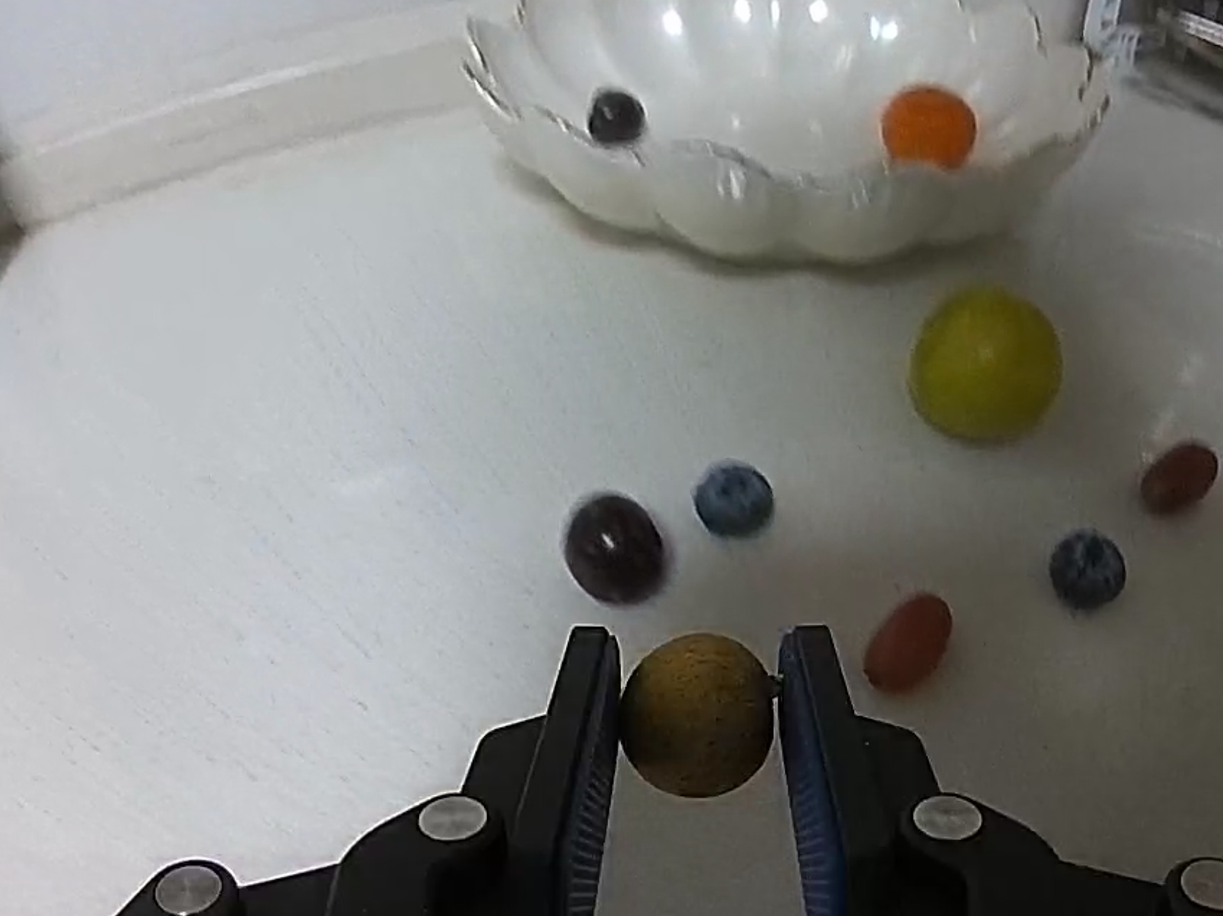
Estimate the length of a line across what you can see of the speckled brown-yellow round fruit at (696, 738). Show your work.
Actual size ≈ 2.3 cm
Edge pixels: (696, 632), (696, 797)
Size in pixels = 797 − 632 = 165 px
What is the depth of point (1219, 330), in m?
0.327
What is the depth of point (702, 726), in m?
0.111
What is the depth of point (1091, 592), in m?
0.224
